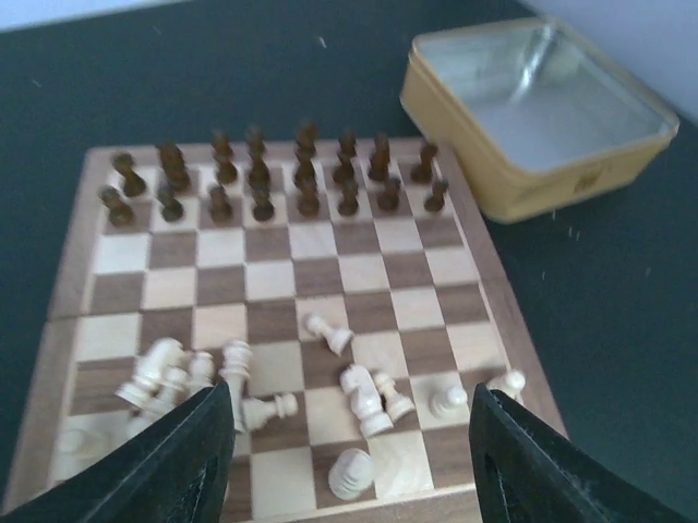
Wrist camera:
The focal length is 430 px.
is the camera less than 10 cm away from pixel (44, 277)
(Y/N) N
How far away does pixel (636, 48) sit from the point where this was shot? 53.4 cm
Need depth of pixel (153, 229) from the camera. 28.6 cm
